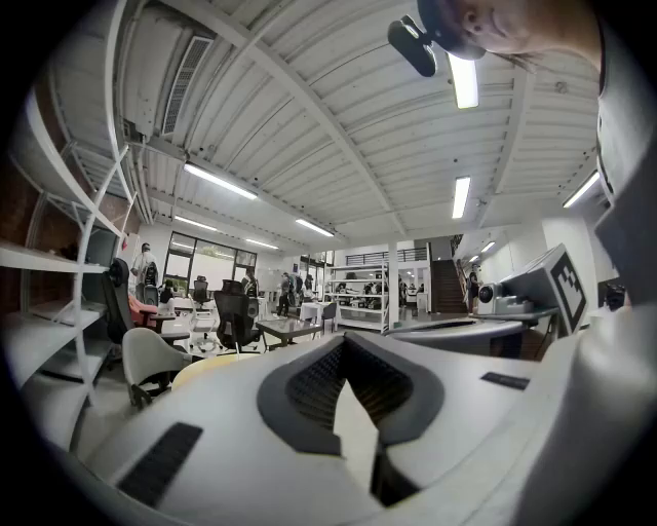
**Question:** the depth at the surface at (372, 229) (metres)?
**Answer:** 4.083 metres.

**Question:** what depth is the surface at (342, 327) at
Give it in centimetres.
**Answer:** 395.7 centimetres.

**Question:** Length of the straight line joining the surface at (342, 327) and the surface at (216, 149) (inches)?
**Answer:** 176.3 inches.

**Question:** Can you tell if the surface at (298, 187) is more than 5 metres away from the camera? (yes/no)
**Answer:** No.

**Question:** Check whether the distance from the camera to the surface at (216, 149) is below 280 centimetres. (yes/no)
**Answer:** Yes.

